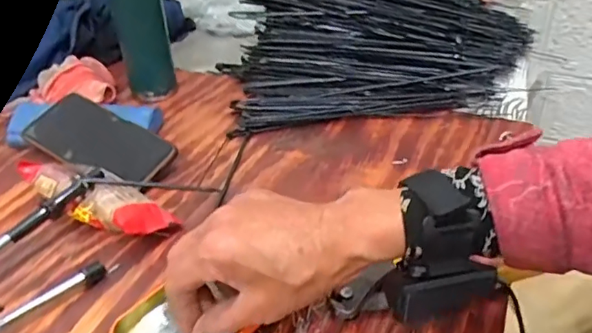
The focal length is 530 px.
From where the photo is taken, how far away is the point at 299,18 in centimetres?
71.2

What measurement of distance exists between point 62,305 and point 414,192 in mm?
281

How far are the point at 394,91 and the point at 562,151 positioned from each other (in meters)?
0.356

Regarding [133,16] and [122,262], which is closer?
[122,262]

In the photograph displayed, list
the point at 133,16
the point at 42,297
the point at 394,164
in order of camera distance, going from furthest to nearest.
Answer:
the point at 133,16 > the point at 394,164 > the point at 42,297

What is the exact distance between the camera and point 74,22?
2.564 feet

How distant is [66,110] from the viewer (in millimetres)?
593

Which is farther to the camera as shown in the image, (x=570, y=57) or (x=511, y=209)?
(x=570, y=57)

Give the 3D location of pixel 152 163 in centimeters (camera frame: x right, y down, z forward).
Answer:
(-14.4, -0.3, 53.6)

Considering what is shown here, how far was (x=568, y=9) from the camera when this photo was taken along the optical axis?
2.422ft

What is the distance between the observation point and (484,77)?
26.36 inches

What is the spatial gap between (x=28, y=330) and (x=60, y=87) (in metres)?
0.352

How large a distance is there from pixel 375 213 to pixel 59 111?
0.421 m

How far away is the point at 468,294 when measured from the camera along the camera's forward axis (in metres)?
0.349

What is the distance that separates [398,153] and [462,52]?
0.211m

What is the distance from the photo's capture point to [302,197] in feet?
1.708

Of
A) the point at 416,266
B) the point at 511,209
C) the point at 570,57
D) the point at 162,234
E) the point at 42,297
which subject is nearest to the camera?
the point at 511,209

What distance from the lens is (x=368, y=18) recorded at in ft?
2.288

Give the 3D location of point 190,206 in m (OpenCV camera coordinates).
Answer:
(-0.100, 0.037, 0.503)

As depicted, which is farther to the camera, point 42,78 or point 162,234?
point 42,78

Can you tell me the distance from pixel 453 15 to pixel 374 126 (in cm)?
20.8

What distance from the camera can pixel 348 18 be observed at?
0.698 meters

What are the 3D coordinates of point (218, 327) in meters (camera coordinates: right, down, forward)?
(-0.050, 0.104, 0.345)
